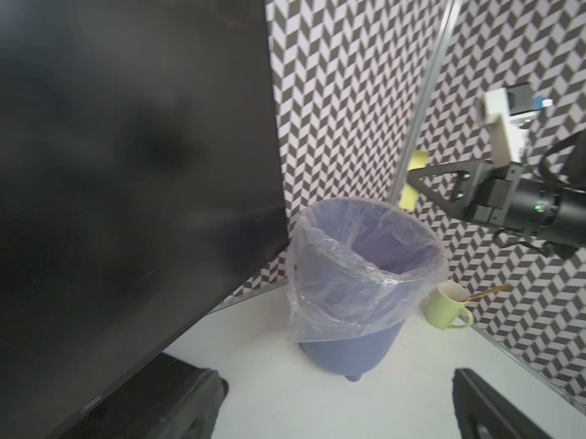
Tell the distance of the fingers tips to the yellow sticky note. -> 286 mm
